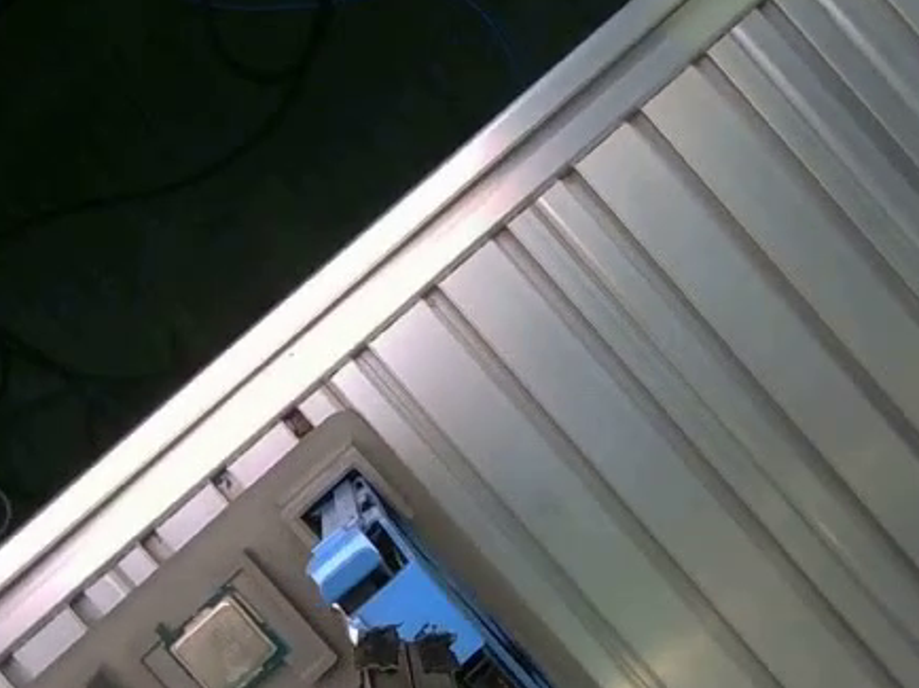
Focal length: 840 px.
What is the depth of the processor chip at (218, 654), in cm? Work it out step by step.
Actual size ≈ 3.4 cm
Opposite edges: (194, 676), (257, 620)
Apparent size = sqrt((257 - 194)^2 + (676 - 620)^2) = 84 px
Depth = focal length * actual size / apparent size = 840 * 3.4 / 84 = 34.0 cm
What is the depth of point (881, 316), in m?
0.368
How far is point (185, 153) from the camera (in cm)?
118.3
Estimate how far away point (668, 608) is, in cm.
36.0
